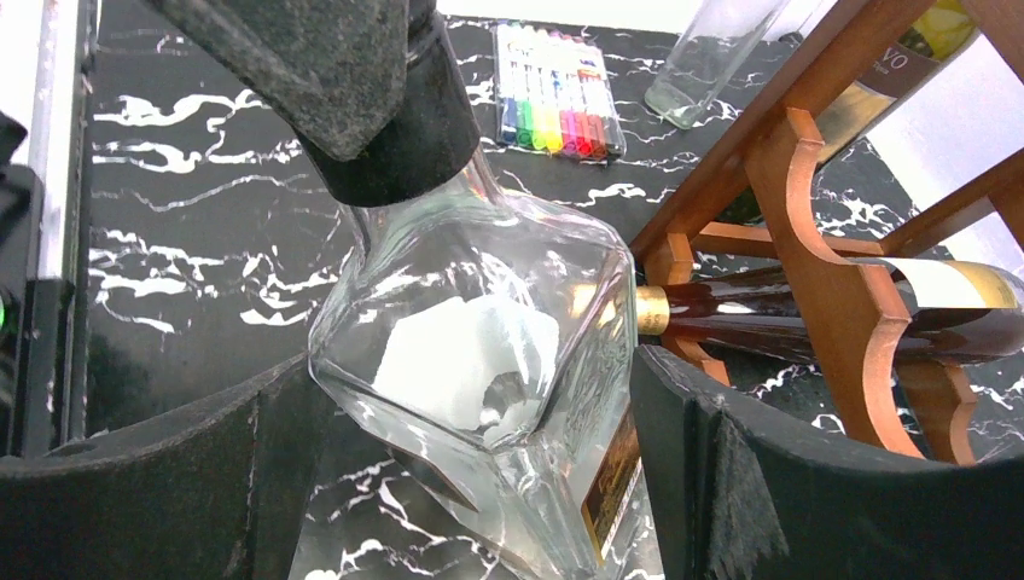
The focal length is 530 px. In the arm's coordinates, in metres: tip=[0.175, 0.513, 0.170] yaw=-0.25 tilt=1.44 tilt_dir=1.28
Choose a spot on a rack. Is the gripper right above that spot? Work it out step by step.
Rack: at (833, 278)
Going straight down, the gripper lands at: (485, 357)
Gap right in the picture ≈ 0.158 m
Gap up in the picture ≈ 0.061 m
Picture right, in the arm's axes = (cos(yaw), sin(yaw)) = (cos(-0.25), sin(-0.25)) = (0.969, -0.247)
Picture up, in the arm's axes = (-sin(yaw), cos(yaw)) = (0.247, 0.969)
Move = gap right × picture right + gap up × picture up = 0.158 × (0.969, -0.247) + 0.061 × (0.247, 0.969) = (0.168, 0.020) m
New position = tip + move = (0.175, 0.513) + (0.168, 0.020) = (0.343, 0.533) m
Length of the move = √(0.168² + 0.020²) = 0.169 m
Lined up (within 0.02 m)? 0.169 ≥ 0.02, so no
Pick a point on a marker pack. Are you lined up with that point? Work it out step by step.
Marker pack: at (556, 91)
Going straight down, the gripper lands at: (485, 357)
Gap right in the picture ≈ 0.084 m
Gap up in the picture ≈ 0.310 m
Picture right, in the arm's axes = (cos(yaw), sin(yaw)) = (cos(-0.25), sin(-0.25)) = (0.969, -0.247)
Picture up, in the arm's axes = (-sin(yaw), cos(yaw)) = (0.247, 0.969)
Move = gap right × picture right + gap up × picture up = 0.084 × (0.969, -0.247) + 0.310 × (0.247, 0.969) = (0.158, 0.280) m
New position = tip + move = (0.175, 0.513) + (0.158, 0.280) = (0.333, 0.793) m
Length of the move = √(0.158² + 0.280²) = 0.322 m
Lined up (within 0.02 m)? 0.322 ≥ 0.02, so no
